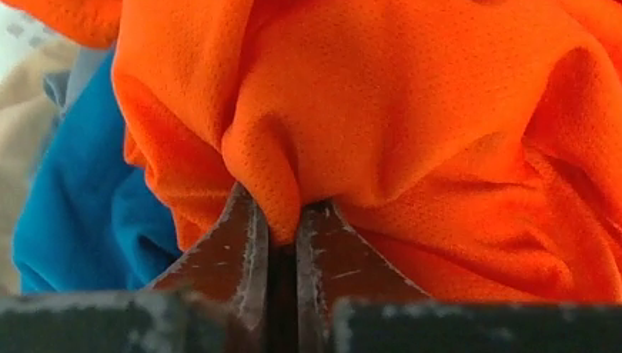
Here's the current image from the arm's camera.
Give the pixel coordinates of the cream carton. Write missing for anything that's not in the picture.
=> missing
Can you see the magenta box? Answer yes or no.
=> no
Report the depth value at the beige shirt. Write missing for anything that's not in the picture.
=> 27 cm
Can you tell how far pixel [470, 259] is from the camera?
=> 13 cm
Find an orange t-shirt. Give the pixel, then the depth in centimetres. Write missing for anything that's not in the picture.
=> [421, 27], 12 cm
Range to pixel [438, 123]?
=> 12 cm
